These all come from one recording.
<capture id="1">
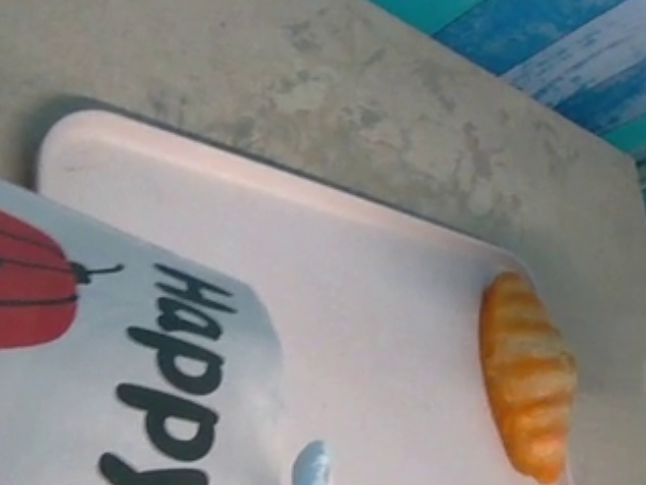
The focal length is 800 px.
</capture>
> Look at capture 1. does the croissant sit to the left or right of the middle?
right
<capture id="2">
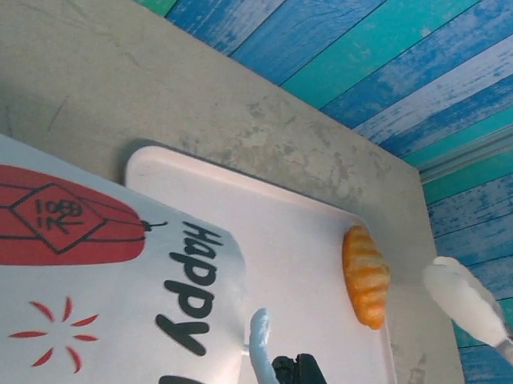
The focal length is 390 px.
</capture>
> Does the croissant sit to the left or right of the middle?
right
